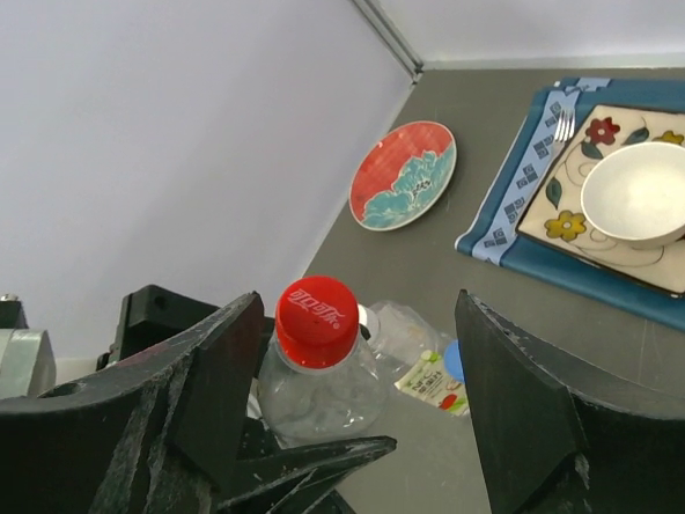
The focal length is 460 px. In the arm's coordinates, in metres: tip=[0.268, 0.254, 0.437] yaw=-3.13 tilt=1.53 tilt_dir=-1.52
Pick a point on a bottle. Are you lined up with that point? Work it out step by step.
Bottle: pixel (322, 387)
Where the gripper would land if lowered vertically: (626, 479)
Offset right in the picture ~ -0.043 m
Offset up in the picture ~ -0.012 m, after correcting for the viewing angle (in raw pixels, the point is above the landing spot)
Picture right, in the arm's axes = (cos(yaw), sin(yaw)) = (cos(-3.13), sin(-3.13)) = (-1.000, -0.012)
Picture up, in the arm's axes = (-sin(yaw), cos(yaw)) = (0.012, -1.000)
Move = offset right * picture right + offset up * picture up = -0.043 * (-1.000, -0.012) + (-0.012) * (0.012, -1.000) = (0.043, 0.013) m
Goal = tip + move = (0.268, 0.254) + (0.043, 0.013) = (0.311, 0.267) m
Distance to move = sqrt(0.043**2 + 0.013**2) = 0.045 m
Lined up (within 0.02 m)? 0.045 >= 0.02, so no
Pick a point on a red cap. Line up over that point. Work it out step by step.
Red cap: pixel (317, 328)
Where the gripper would land if lowered vertically: (626, 479)
Offset right in the picture ~ -0.015 m
Offset up in the picture ~ -0.006 m, after correcting for the viewing angle (in raw pixels, the point is above the landing spot)
Picture right, in the arm's axes = (cos(yaw), sin(yaw)) = (cos(-3.13), sin(-3.13)) = (-1.000, -0.012)
Picture up, in the arm's axes = (-sin(yaw), cos(yaw)) = (0.012, -1.000)
Move = offset right * picture right + offset up * picture up = -0.015 * (-1.000, -0.012) + (-0.006) * (0.012, -1.000) = (0.015, 0.006) m
Goal = tip + move = (0.268, 0.254) + (0.015, 0.006) = (0.283, 0.260) m
Distance to move = sqrt(0.015**2 + 0.006**2) = 0.016 m
Lined up before moving (within 0.02 m)? 0.016 < 0.02, so yes
